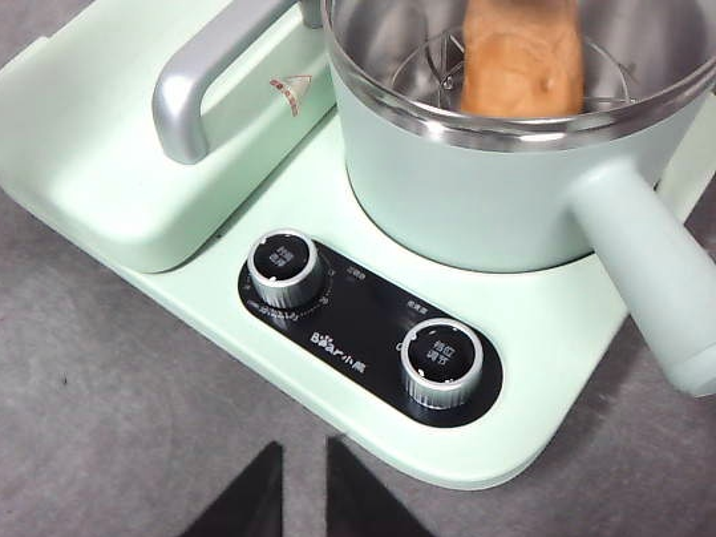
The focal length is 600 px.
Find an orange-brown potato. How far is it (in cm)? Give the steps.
Position in the image: (520, 61)
Endpoints: (464, 59), (583, 59)
Size in the image = 583 - 464 = 119 px
True size ≈ 4.7 cm
Depth = focal length * true size / size in the image = 600 * 4.7 / 119 = 23.7 cm
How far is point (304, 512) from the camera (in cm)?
29.7
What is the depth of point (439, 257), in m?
0.285
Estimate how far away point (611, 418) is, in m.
0.296
